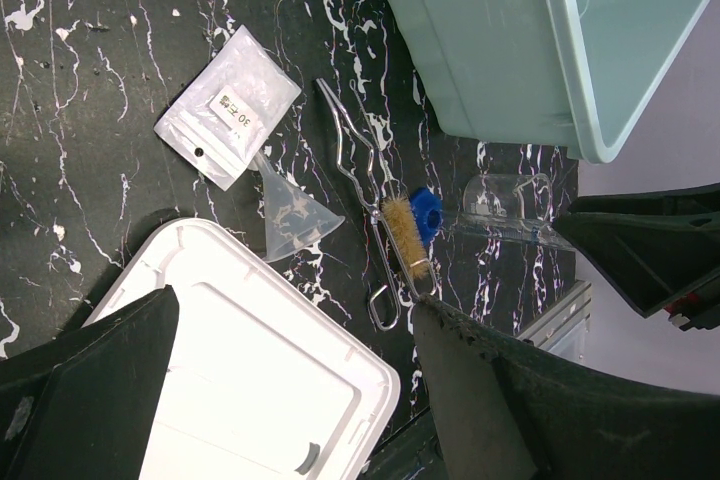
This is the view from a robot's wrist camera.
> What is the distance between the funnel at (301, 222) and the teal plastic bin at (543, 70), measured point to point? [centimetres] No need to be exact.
19
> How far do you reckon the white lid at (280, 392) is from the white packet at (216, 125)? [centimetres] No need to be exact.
21
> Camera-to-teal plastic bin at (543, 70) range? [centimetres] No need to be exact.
28
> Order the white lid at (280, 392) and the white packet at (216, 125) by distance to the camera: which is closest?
white packet
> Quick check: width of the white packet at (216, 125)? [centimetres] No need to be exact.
6
